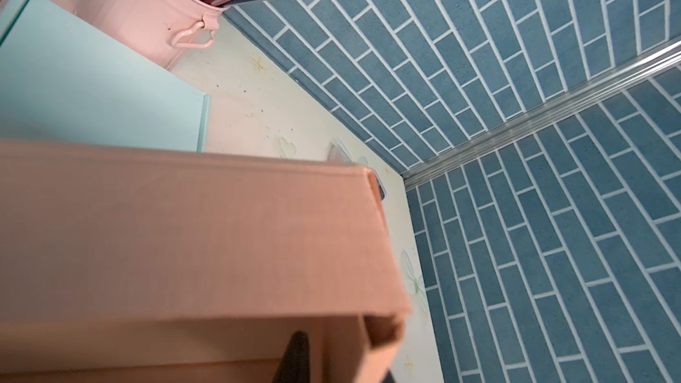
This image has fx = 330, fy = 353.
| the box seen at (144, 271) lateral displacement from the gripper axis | left: 3.1 cm |
